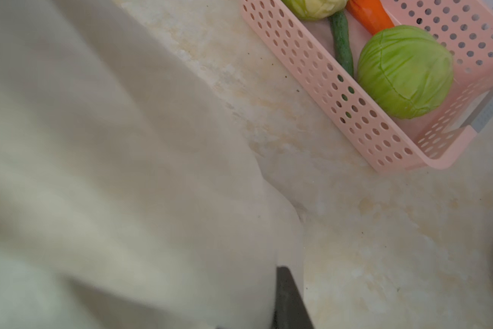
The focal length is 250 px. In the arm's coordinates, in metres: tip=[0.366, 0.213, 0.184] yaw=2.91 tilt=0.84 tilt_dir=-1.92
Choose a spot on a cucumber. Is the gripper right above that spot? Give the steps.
Cucumber: pixel (338, 20)
Going straight down, the gripper lands at: (264, 273)
Gap right in the picture: about 0.110 m
Gap up in the picture: about 0.247 m
Picture right, in the arm's axes = (cos(yaw), sin(yaw)) = (cos(2.91), sin(2.91)) = (-0.973, 0.230)
Picture up, in the arm's axes = (-sin(yaw), cos(yaw)) = (-0.230, -0.973)
Move = gap right * picture right + gap up * picture up = 0.110 * (-0.973, 0.230) + 0.247 * (-0.230, -0.973) = (-0.164, -0.215) m
New position = tip + move = (0.366, 0.213) + (-0.164, -0.215) = (0.202, -0.002) m
Length of the move = sqrt((-0.164)^2 + (-0.215)^2) = 0.270 m
Lined up (within 0.02 m)? 0.270 >= 0.02, so no
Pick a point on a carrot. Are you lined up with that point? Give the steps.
Carrot: pixel (363, 6)
Going straight down, the gripper lands at: (264, 273)
Gap right in the picture: about 0.148 m
Gap up in the picture: about 0.273 m
Picture right, in the arm's axes = (cos(yaw), sin(yaw)) = (cos(2.91), sin(2.91)) = (-0.973, 0.230)
Picture up, in the arm's axes = (-sin(yaw), cos(yaw)) = (-0.230, -0.973)
Move = gap right * picture right + gap up * picture up = 0.148 * (-0.973, 0.230) + 0.273 * (-0.230, -0.973) = (-0.207, -0.232) m
New position = tip + move = (0.366, 0.213) + (-0.207, -0.232) = (0.159, -0.019) m
Length of the move = sqrt((-0.207)^2 + (-0.232)^2) = 0.311 m
Lined up (within 0.02 m)? 0.311 >= 0.02, so no
